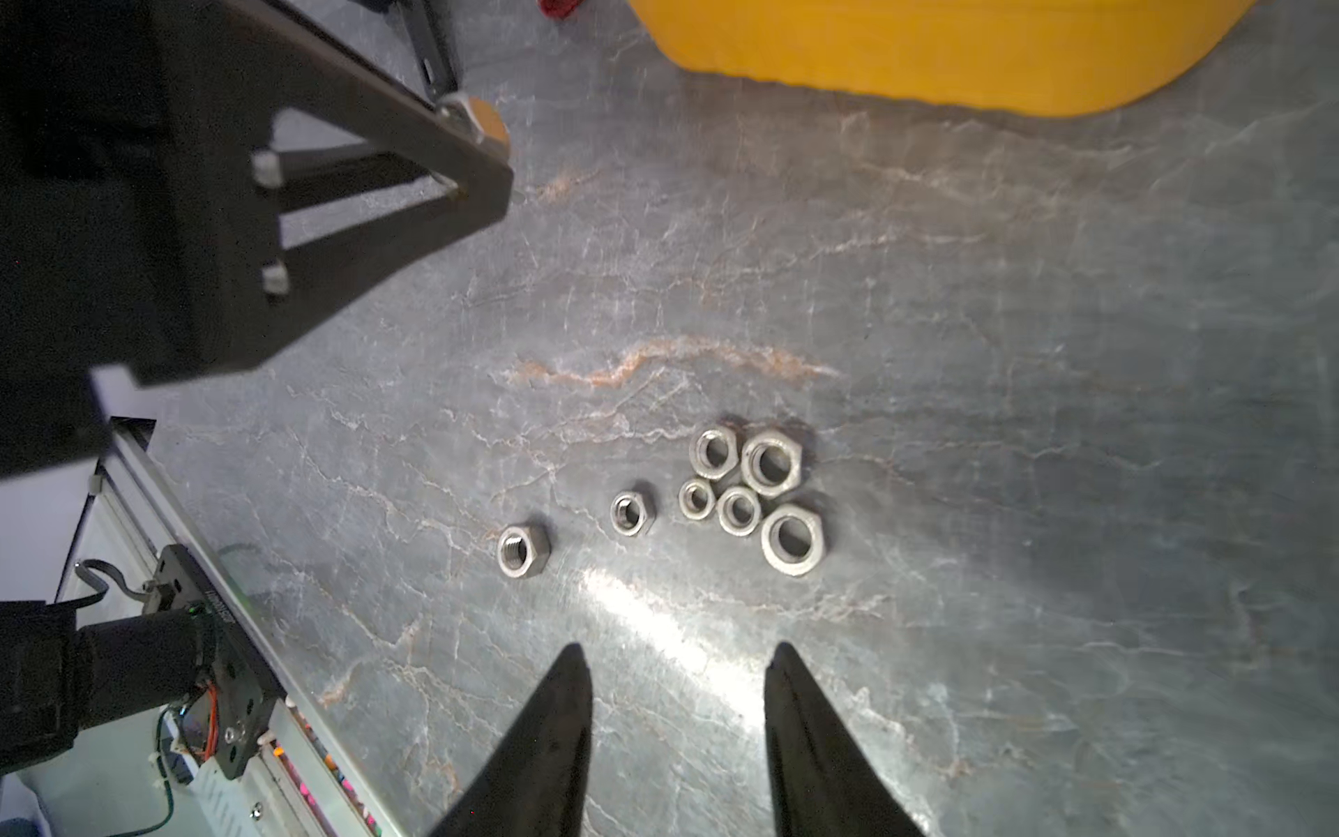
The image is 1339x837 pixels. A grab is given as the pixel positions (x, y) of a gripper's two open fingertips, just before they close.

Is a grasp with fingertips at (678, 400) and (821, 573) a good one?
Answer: No

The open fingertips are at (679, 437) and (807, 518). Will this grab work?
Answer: No

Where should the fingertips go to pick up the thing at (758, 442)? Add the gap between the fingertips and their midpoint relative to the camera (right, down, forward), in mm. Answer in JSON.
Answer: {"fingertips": [[720, 555], [756, 402]], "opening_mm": 61, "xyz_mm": [28, 28, 196]}

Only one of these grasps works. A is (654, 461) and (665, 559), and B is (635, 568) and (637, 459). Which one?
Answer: B

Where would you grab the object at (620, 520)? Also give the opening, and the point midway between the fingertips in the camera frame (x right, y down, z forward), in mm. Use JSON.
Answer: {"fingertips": [[631, 465], [642, 562]], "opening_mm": 41, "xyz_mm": [-16, 45, 215]}

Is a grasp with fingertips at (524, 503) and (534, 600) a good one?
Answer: Yes

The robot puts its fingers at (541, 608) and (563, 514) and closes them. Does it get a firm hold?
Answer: No

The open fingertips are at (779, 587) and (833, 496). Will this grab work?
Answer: Yes

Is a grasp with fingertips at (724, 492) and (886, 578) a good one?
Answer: Yes

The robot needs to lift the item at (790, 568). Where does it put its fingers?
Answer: [[721, 514], [884, 568]]

